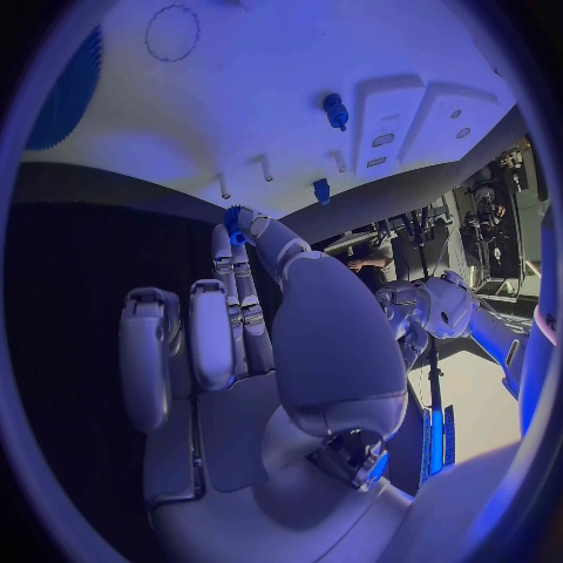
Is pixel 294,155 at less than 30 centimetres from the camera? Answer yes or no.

yes

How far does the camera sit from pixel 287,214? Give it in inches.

Pixel 287,214 sits about 10 inches away.

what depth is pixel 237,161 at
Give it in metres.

Estimated at 0.12 metres.

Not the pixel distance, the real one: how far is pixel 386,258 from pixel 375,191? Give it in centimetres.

Around 152 centimetres.

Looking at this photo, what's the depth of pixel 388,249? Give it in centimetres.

It's 136 centimetres away.

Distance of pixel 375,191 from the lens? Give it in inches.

That's 10 inches.

